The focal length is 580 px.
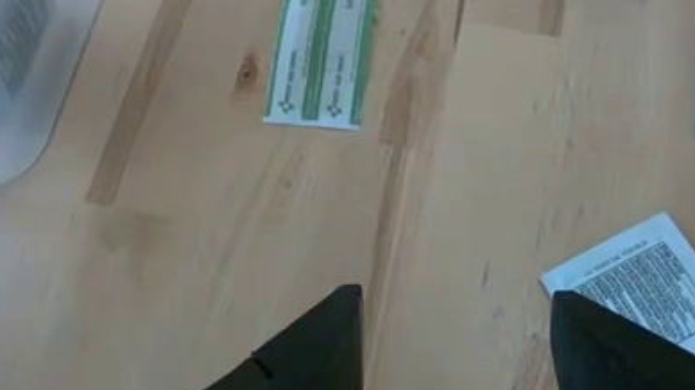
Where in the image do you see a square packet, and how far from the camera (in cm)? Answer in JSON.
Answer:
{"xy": [649, 283], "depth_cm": 20.1}

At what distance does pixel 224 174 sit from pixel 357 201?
0.177ft

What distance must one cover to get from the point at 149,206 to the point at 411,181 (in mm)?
103

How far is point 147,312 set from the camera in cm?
22.2

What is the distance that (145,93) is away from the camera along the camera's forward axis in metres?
0.25

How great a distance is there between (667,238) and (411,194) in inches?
3.89

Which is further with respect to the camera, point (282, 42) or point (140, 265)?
point (282, 42)

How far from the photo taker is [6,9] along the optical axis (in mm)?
216

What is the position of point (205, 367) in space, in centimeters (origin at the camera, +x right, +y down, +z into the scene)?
(-5.0, 6.2, 21.3)

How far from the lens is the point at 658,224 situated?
209mm

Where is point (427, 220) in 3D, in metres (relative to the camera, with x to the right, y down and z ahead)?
(0.031, 0.010, 0.222)

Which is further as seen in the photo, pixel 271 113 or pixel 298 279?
pixel 271 113

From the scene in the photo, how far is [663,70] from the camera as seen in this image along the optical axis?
23.2 centimetres

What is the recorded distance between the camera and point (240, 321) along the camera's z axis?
21.7cm

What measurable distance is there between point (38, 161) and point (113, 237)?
0.05 meters

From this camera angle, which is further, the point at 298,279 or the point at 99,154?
the point at 99,154

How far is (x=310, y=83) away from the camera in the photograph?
0.25m

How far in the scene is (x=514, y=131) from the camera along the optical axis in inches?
9.05
